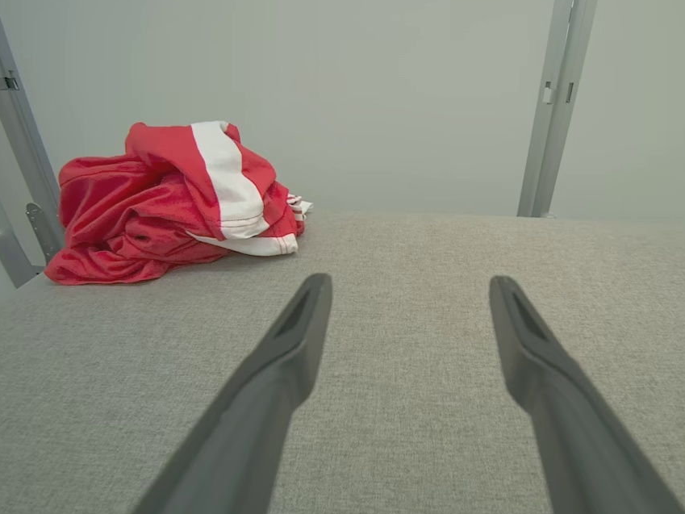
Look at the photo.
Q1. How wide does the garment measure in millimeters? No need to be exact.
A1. 130

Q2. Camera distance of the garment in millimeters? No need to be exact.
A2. 332

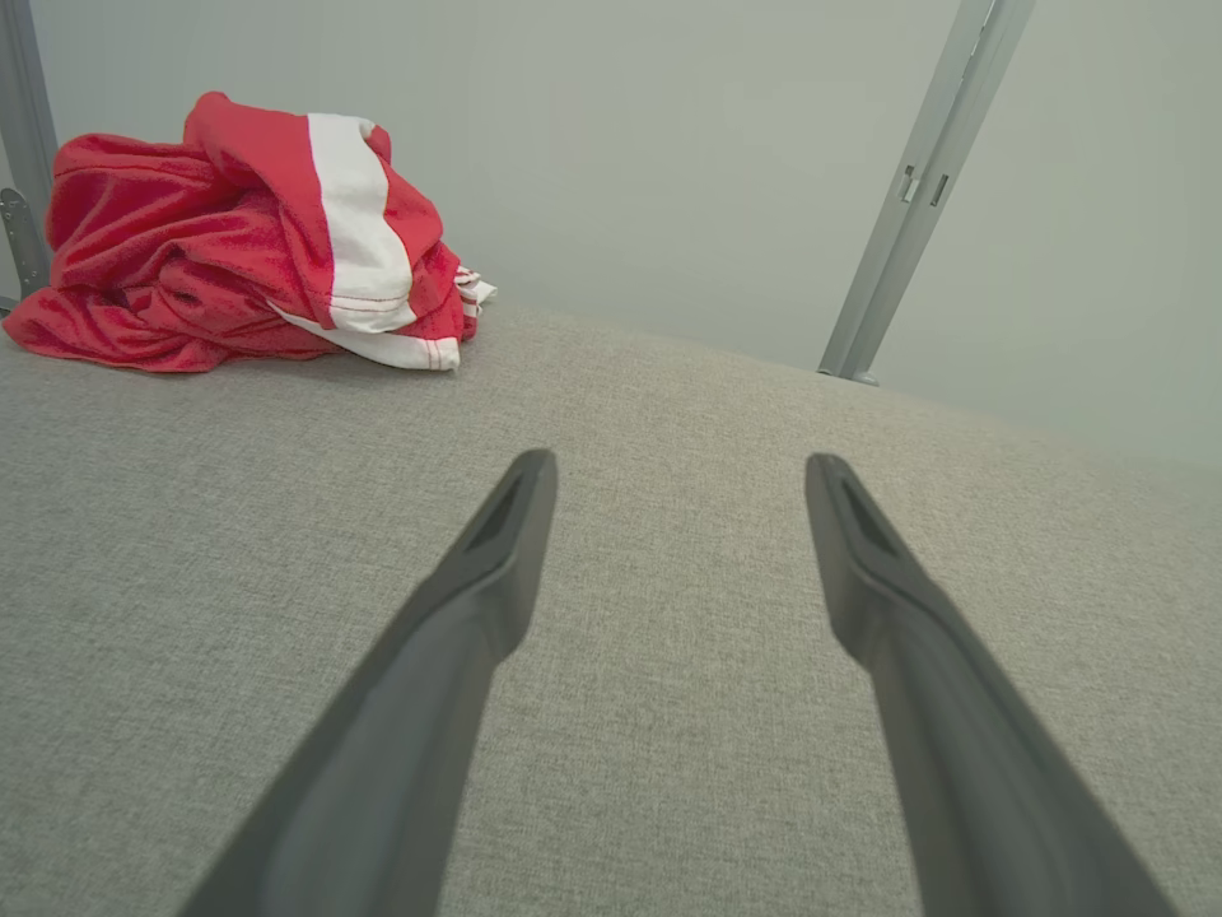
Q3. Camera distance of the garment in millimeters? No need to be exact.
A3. 290

